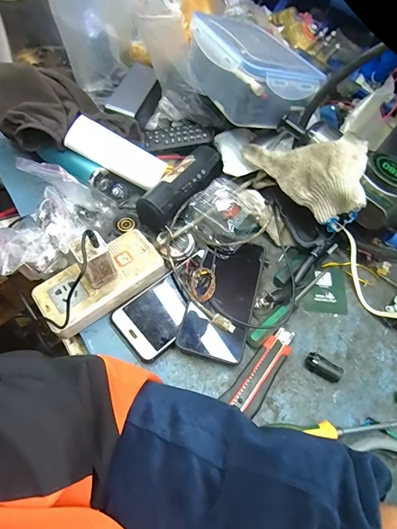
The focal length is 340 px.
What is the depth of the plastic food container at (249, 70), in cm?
46.9
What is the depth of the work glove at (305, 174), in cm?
41.5
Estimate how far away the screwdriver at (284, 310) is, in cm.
41.1
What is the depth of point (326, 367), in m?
0.368
